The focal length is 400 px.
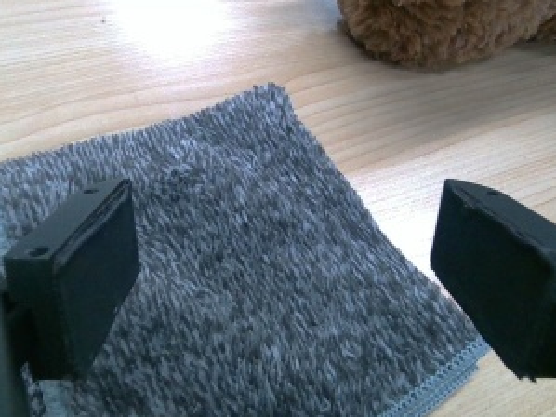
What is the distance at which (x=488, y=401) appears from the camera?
14.2 cm

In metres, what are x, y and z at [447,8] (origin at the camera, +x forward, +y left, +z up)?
(0.209, -0.086, 0.102)

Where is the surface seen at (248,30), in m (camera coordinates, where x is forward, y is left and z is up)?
(0.249, 0.019, 0.111)

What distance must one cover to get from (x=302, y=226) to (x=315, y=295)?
27 millimetres

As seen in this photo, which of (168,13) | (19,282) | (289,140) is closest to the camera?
(19,282)

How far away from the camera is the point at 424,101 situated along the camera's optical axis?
23.4 cm

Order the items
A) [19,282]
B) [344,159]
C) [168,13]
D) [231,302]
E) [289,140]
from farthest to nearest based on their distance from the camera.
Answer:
[168,13], [344,159], [289,140], [231,302], [19,282]

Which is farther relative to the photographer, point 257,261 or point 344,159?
point 344,159

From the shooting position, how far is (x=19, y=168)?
13.5cm

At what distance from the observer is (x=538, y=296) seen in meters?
0.073

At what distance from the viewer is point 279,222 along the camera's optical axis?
153mm

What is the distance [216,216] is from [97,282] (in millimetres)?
74

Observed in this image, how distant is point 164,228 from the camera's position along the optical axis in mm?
146

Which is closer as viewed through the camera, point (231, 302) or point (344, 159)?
point (231, 302)

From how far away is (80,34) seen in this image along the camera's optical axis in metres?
0.225

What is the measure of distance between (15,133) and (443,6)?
0.717ft

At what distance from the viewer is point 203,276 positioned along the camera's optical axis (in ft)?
0.455

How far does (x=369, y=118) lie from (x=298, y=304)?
122mm

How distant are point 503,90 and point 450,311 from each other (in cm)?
17.1

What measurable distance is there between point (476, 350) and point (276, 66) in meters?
0.175

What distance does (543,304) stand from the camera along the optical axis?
7.3 centimetres

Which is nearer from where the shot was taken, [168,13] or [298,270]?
[298,270]

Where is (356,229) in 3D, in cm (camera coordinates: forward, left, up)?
(16.1, -3.1, -0.8)
